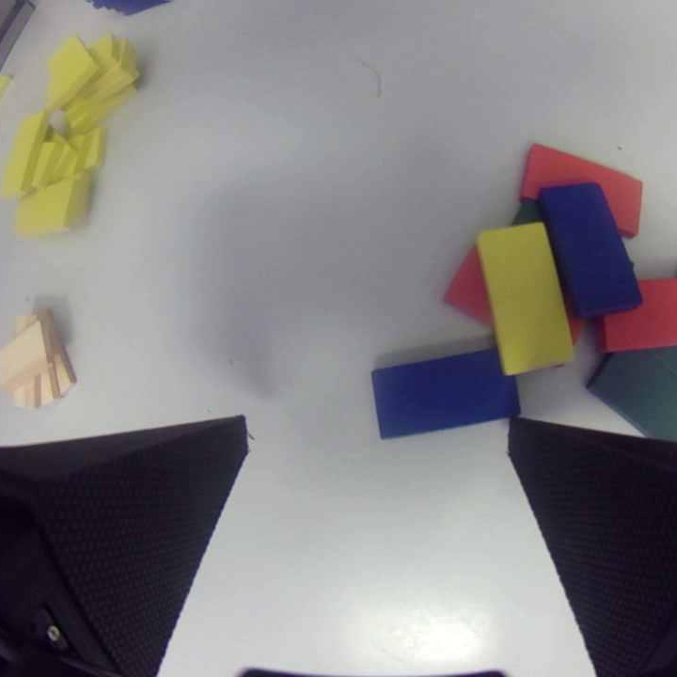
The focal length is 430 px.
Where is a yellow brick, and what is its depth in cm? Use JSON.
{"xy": [524, 297], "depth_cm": 11.8}
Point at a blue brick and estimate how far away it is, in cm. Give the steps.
Position in the image: (446, 389)
Opposite edges: (375, 405), (516, 380)
Size in the image = sqrt((516 - 375)^2 + (405 - 380)^2) = 143 px
True size ≈ 4.2 cm
Distance = focal length * true size / size in the image = 430 * 4.2 / 143 = 12.6 cm
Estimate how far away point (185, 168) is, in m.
0.150
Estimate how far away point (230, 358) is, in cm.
13.8
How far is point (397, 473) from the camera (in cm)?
12.7
